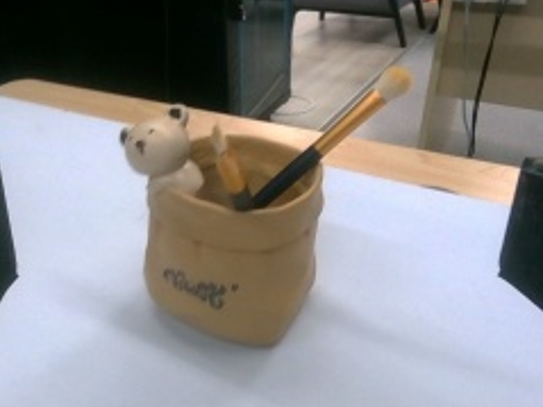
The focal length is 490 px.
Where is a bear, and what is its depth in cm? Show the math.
Location: (153, 139)
Endpoints: (152, 119), (168, 188)
Size in pixels = sqrt((168 - 152)**2 + (188 - 119)**2) = 71 px
Physical size ~ 2.9 cm
Depth = focal length * physical size / size in pixels = 490 * 2.9 / 71 = 20.0 cm
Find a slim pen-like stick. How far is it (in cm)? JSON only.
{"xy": [391, 87], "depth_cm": 19.7}
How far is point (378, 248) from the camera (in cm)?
29.0
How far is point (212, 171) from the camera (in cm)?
25.1
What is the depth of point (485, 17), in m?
1.275
